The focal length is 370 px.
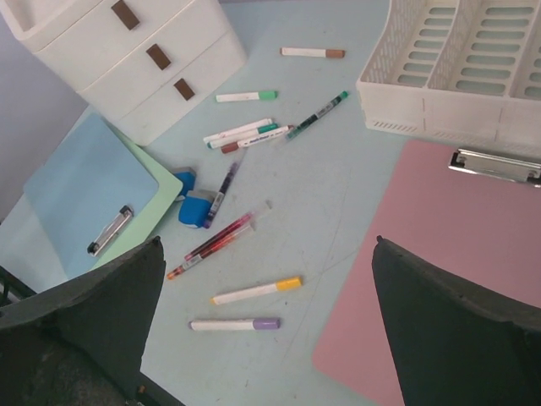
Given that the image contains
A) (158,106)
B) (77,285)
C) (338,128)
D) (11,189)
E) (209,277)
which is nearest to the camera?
(77,285)

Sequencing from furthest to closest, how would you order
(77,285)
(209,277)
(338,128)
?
(338,128)
(209,277)
(77,285)

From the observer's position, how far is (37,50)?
1.628ft

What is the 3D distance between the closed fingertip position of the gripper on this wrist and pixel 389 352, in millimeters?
294

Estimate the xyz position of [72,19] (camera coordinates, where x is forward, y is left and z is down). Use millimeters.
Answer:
(493, 271, -250)

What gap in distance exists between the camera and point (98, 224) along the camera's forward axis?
62.2 cm

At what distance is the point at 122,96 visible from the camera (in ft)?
1.961

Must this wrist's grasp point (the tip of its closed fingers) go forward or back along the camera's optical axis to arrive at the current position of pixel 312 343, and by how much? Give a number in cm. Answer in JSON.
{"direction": "forward", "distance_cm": 26.1}

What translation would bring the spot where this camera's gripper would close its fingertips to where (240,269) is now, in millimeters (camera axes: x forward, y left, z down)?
(340, 39, 72)

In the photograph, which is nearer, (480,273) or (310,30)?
(480,273)

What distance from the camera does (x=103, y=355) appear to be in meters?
0.093

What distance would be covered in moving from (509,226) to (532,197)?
42 mm

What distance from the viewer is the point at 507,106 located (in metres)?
0.367

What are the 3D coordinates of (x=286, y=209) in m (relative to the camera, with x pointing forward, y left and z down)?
(0.506, -0.021, 0.009)

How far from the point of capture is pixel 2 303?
0.615 m

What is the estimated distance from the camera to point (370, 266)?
42.6 centimetres

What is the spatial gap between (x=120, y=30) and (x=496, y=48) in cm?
53.3

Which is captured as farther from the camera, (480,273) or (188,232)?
(188,232)

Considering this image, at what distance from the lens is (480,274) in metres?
0.378

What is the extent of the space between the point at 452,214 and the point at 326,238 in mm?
149

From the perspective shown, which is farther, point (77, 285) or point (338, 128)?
point (338, 128)

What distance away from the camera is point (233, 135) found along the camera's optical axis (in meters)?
0.599

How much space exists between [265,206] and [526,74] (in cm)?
38.0

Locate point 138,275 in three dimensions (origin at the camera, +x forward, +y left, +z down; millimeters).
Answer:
(117, 43, 23)

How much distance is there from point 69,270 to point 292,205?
0.396 meters

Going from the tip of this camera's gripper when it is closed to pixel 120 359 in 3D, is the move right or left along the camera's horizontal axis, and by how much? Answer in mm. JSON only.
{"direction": "left", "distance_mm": 42}

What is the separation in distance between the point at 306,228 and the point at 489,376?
1.348 ft
